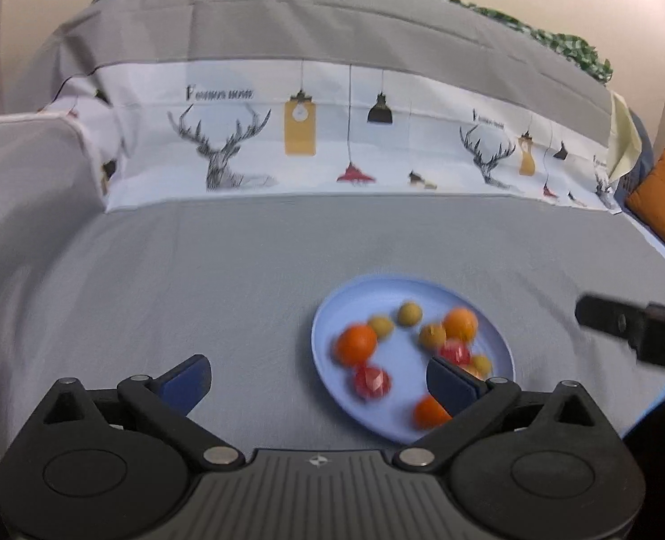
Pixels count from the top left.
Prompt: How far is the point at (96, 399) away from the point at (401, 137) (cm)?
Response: 70.4 cm

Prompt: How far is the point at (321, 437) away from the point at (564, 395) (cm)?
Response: 19.7 cm

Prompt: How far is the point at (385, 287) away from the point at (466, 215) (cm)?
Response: 30.7 cm

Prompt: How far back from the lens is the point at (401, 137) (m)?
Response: 0.662 m

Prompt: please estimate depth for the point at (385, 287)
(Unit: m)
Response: 0.361 m

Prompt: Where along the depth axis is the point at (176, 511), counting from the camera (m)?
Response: 0.040 m

